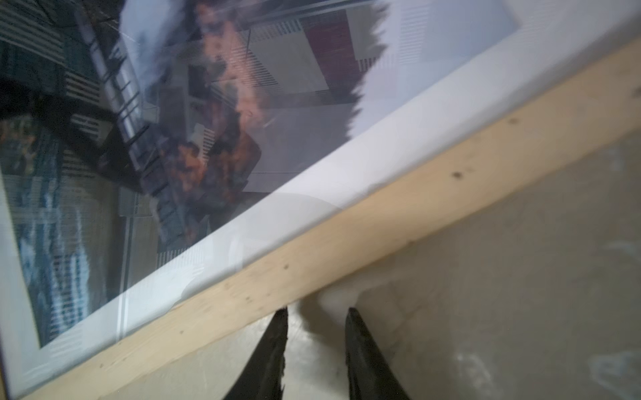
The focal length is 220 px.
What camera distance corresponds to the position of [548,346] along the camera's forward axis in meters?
0.077

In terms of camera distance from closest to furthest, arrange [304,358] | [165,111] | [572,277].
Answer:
[572,277] < [304,358] < [165,111]

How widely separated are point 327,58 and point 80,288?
0.199 metres

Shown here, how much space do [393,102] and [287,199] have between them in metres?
0.060

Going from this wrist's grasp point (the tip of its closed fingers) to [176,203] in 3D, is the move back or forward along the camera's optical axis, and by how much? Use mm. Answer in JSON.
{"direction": "forward", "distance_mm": 32}

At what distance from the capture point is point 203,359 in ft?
0.390

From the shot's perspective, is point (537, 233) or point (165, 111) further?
point (165, 111)

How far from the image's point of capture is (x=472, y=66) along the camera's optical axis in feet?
0.274

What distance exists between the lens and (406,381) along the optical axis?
9.0 centimetres

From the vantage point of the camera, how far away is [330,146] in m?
0.100

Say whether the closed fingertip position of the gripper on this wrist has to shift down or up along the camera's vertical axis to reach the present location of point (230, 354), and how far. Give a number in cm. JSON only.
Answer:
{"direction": "down", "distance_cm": 2.4}

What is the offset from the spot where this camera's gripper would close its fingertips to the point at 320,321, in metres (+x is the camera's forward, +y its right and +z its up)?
(0.007, 0.003, -0.002)

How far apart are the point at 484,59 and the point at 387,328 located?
104 millimetres

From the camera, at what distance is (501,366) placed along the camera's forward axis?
0.081 m

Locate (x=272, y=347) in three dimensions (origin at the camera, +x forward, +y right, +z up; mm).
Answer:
(73, -14, -45)

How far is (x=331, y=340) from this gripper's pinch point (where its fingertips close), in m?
0.013

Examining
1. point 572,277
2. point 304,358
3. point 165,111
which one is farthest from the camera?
point 165,111

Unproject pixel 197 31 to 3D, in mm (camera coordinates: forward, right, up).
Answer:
(126, -67, 87)

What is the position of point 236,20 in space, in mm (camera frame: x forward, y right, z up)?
(118, -42, 87)

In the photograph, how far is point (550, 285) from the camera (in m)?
0.077

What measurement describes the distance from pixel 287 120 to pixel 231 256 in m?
0.069

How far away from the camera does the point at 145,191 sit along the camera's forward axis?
134 millimetres

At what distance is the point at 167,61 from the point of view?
13.2 cm

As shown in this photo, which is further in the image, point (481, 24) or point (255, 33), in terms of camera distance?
point (255, 33)

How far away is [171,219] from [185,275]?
1.20 inches

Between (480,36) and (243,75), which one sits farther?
(243,75)

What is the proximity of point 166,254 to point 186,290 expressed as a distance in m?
0.023
